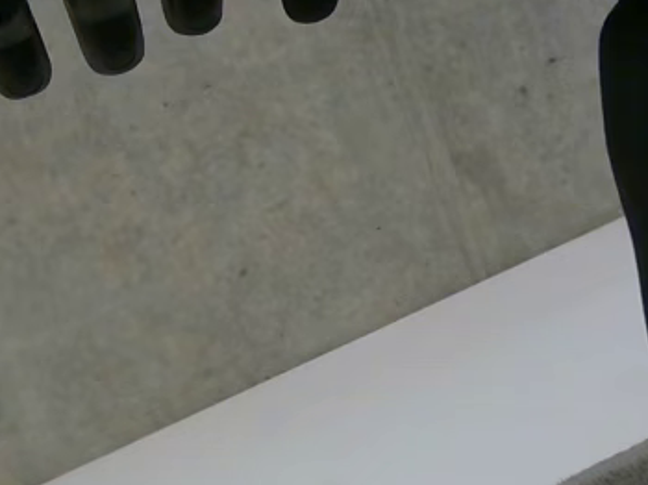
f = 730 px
[INFO] camera range to the grey concrete wall located at 208,219 (mm): 648
[INFO] viewer distance to the point at 598,284 (mm): 571
[INFO] measured depth of the point at 243,76 (mm): 643
[INFO] the point at 62,417 depth value (mm): 639
[INFO] viewer distance to the point at 41,208 (mm): 621
[INFO] less depth (the point at 345,132 vs the point at 402,432): point at 402,432
